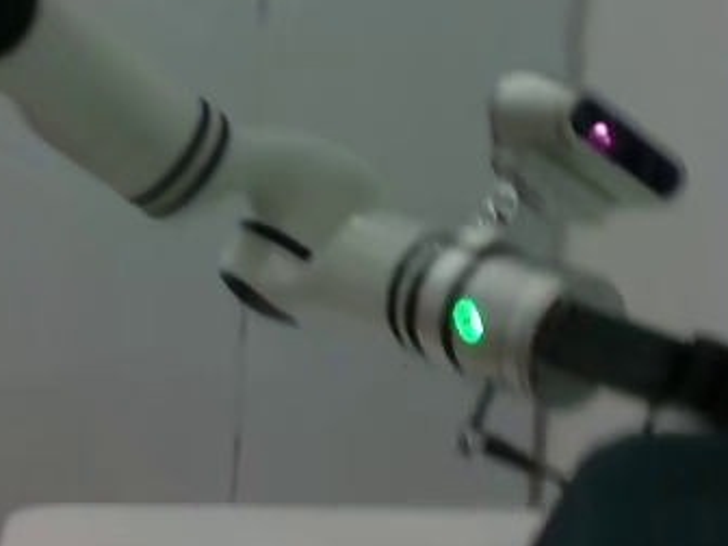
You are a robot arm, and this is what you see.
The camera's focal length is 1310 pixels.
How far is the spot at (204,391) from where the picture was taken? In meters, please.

1.66 m.

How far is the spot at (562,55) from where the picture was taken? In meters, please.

1.62 m.

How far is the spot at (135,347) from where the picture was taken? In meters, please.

1.65 m.

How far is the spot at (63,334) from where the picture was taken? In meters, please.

1.64 m.

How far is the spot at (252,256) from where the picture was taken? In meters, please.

0.63 m.

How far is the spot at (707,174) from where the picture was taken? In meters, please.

1.21 m.

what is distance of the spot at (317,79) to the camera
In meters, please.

1.60 m.

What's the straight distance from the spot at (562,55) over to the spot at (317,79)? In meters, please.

0.31 m.

